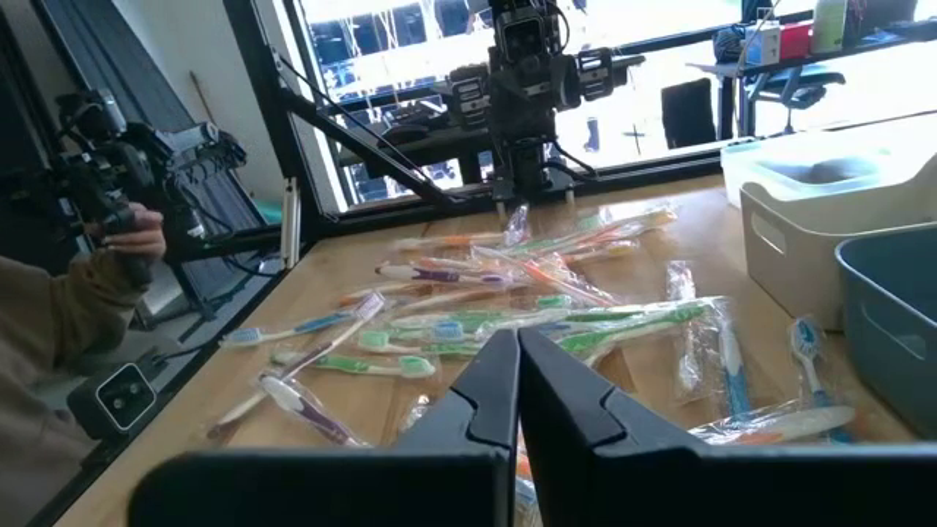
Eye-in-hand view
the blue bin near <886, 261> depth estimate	304 mm
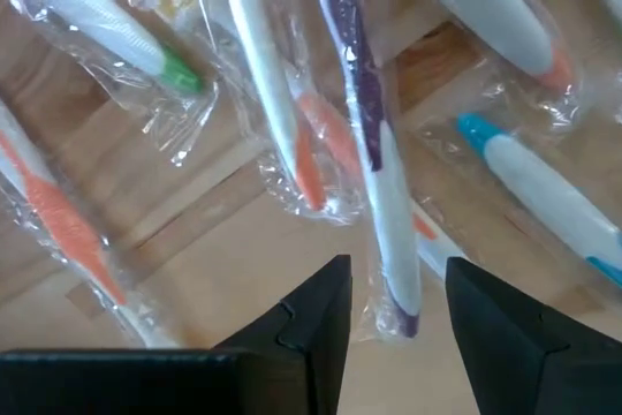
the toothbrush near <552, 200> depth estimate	121 mm
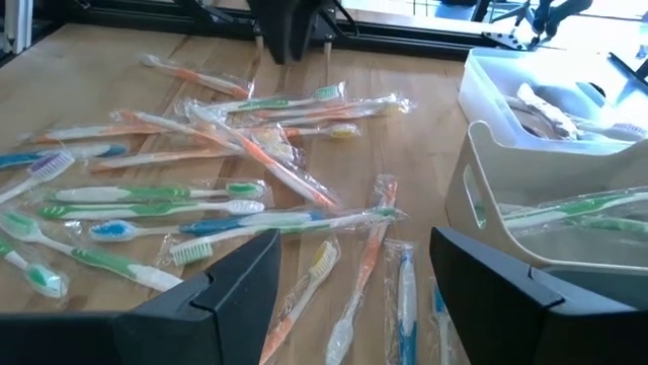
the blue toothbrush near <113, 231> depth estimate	253 mm
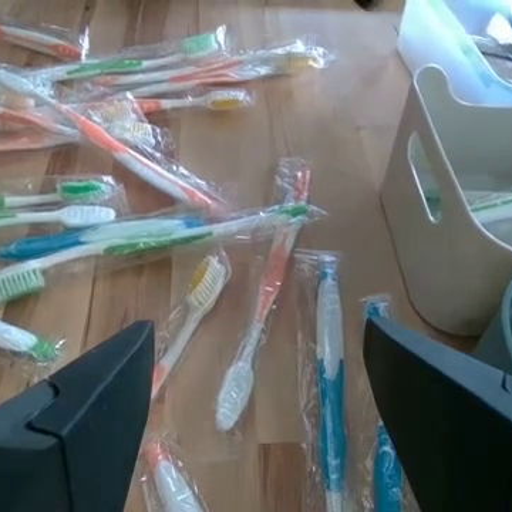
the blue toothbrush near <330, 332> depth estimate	240 mm
